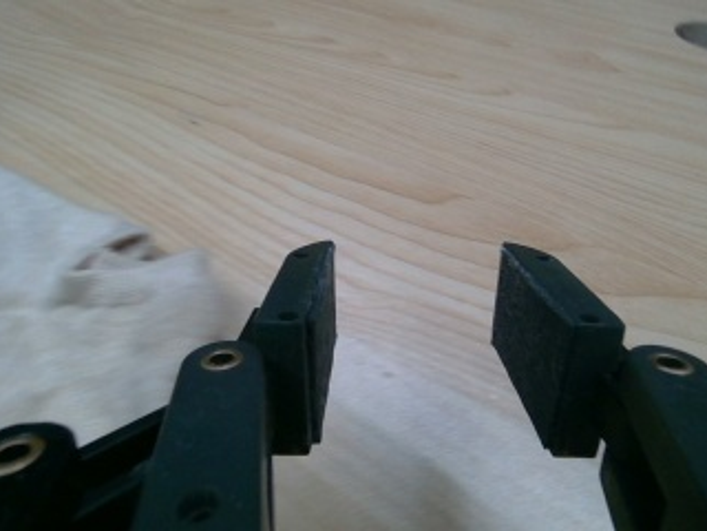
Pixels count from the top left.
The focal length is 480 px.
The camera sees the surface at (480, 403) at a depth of one hundred thirty-eight millimetres.
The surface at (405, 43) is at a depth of three hundred millimetres.
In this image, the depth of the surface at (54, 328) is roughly one hundred fifty-four millimetres.
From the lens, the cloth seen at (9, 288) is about one hundred sixty-three millimetres away.
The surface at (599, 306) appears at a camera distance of seventy-five millimetres.
